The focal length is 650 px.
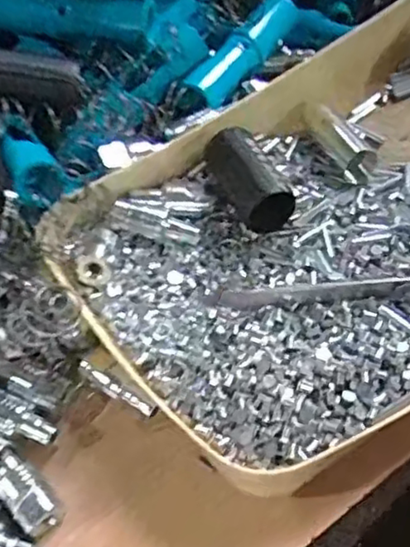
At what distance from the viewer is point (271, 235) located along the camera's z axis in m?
0.400

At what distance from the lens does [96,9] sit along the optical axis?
1.458 feet

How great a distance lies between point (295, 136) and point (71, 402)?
9.39 inches

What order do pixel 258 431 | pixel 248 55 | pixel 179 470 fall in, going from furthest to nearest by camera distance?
pixel 248 55
pixel 179 470
pixel 258 431

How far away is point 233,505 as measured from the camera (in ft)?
1.053

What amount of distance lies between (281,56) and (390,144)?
0.121 meters

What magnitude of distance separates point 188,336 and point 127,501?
9.2 cm

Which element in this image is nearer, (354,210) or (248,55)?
(354,210)

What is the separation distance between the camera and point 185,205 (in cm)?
41.1

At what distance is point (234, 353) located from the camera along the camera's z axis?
33.0cm

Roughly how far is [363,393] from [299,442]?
0.042 metres

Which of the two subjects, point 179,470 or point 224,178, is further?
point 224,178

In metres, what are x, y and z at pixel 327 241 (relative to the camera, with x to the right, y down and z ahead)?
(0.073, -0.018, 0.382)

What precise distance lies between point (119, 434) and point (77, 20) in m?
0.267

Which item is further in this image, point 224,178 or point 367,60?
point 367,60

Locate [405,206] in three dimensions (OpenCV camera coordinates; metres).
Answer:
(0.123, -0.040, 0.394)

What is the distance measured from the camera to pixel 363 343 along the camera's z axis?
320mm

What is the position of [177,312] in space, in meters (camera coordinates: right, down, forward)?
(-0.014, 0.023, 0.375)

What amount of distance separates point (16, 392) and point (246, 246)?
0.157 meters

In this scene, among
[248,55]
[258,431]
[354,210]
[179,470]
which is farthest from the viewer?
[248,55]

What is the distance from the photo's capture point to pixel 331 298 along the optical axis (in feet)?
1.107

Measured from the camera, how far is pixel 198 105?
0.447 m

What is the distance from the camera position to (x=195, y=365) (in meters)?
0.328
